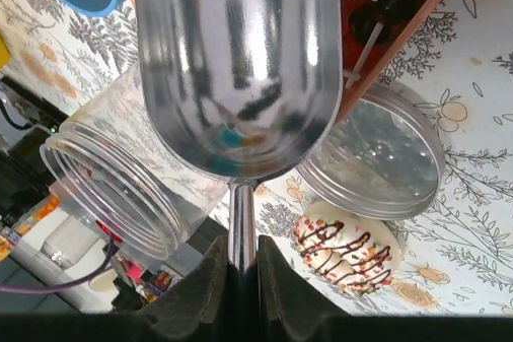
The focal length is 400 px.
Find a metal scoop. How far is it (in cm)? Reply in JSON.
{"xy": [239, 19], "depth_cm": 10.3}
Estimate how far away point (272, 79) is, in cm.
11.0
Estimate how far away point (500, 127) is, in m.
0.156
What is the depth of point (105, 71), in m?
0.313
